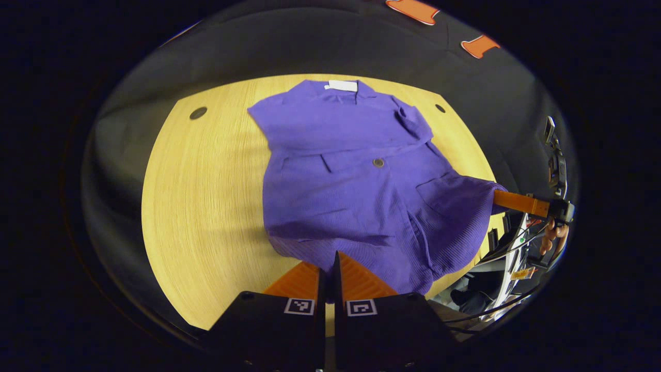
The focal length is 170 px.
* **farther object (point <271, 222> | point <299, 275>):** point <271, 222>
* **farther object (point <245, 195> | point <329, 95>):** point <329, 95>
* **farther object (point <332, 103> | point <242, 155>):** point <332, 103>
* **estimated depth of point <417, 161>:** 35cm
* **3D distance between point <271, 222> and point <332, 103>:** 35cm
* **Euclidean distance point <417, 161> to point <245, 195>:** 38cm
